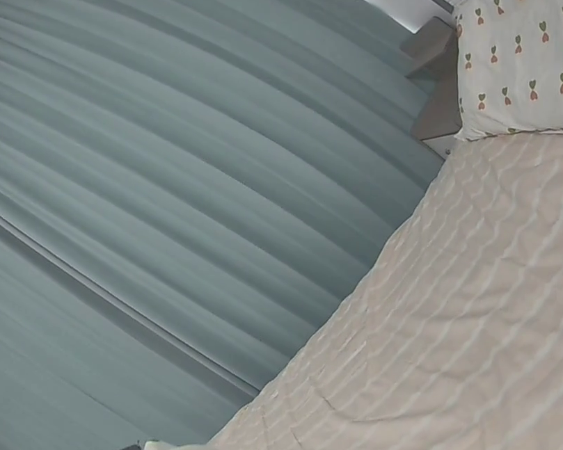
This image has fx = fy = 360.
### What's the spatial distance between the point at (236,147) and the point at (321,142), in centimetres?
Around 34.9 centimetres, point to point.

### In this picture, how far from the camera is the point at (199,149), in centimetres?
Roughly 148.8 centimetres from the viewpoint.

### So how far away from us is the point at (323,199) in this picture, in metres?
Maybe 1.566 metres.

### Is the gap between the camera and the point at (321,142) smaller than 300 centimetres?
Yes

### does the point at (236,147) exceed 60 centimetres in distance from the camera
Yes

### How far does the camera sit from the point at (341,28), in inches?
Maybe 58.2 inches.

